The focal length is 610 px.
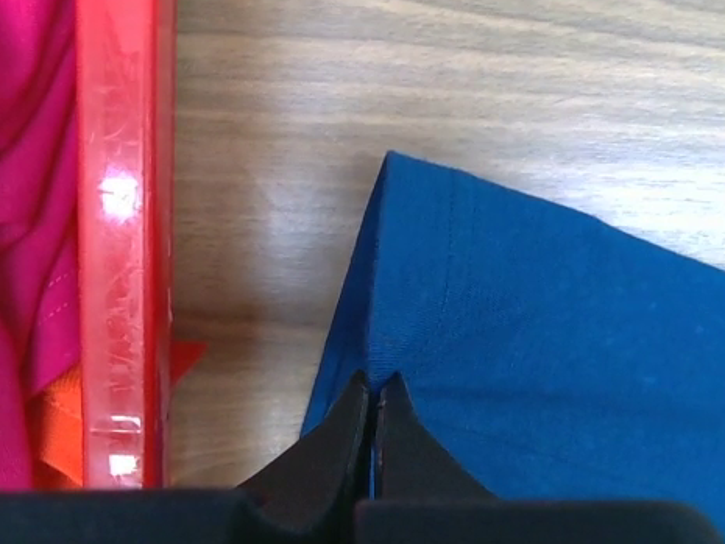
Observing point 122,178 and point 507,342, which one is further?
point 507,342

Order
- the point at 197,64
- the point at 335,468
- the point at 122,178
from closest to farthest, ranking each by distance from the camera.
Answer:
the point at 335,468
the point at 122,178
the point at 197,64

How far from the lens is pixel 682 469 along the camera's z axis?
0.200m

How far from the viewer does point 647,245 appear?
0.640ft

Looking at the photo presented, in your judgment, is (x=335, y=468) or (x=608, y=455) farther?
(x=608, y=455)

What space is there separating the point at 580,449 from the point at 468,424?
0.040 meters

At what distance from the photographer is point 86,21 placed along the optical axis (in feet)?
0.359

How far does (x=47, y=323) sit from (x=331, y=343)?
0.263 ft

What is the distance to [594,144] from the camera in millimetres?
191

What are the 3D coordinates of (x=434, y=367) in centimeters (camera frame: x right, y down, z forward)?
(2.3, 3.0, 19.1)

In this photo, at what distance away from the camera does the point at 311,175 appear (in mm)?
191

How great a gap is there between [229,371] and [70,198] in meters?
0.071

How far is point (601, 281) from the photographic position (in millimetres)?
195

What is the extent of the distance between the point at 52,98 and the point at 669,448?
212mm

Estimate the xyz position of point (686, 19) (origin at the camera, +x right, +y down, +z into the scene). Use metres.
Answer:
(0.101, -0.079, 0.186)

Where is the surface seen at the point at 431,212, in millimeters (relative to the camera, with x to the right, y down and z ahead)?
(22, -18, 192)

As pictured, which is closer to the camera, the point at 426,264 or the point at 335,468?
the point at 335,468

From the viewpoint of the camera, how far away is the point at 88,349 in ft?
0.381

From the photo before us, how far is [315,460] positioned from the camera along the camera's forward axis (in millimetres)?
89

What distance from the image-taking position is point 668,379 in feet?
0.653

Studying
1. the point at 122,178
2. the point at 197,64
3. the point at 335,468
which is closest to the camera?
the point at 335,468

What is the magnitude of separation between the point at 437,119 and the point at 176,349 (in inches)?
4.10

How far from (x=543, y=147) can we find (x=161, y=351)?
0.130m
